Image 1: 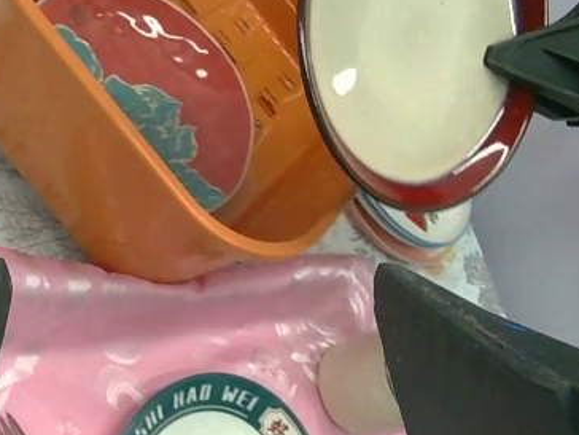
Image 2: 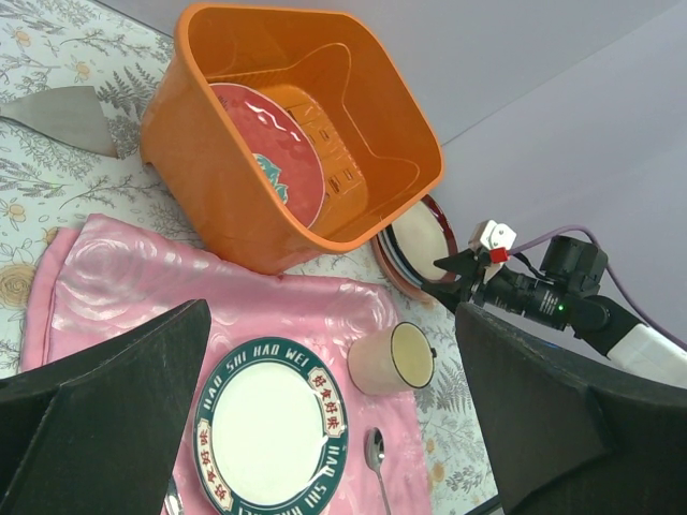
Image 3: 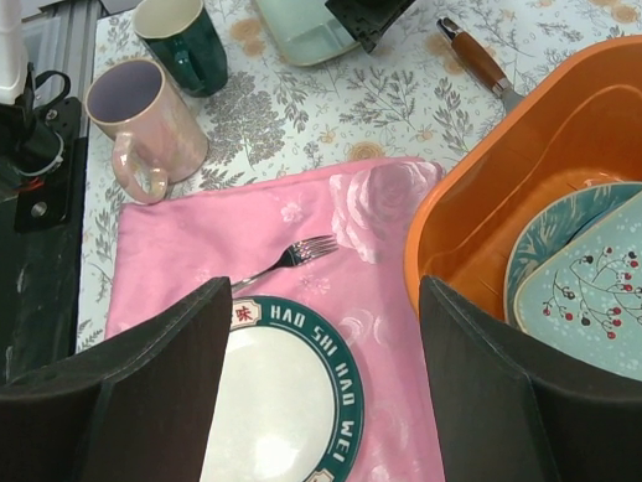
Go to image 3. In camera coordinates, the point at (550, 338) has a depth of 12.2 inches.
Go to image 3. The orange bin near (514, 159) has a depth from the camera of 14.2 inches.
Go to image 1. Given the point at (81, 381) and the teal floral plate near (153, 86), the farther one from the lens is the teal floral plate near (153, 86).
